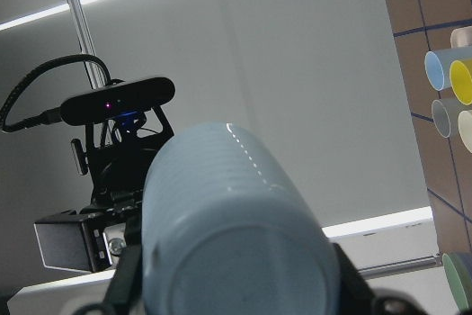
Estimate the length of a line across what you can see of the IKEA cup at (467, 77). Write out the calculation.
True size ~ 7.5 cm
Endpoints: (467, 59), (467, 104)
Size in the image = 104 - 59 = 45 px
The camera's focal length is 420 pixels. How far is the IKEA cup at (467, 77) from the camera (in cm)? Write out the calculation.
Distance from the camera = focal length * true size / size in the image = 420 * 7.5 / 45 = 70.0 cm
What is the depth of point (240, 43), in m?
2.38
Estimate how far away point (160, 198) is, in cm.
15.3
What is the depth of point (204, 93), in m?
2.45
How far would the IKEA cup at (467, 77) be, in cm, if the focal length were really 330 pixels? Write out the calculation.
Distance from the camera = focal length * true size / size in the image = 330 * 7.5 / 45 = 55.0 cm
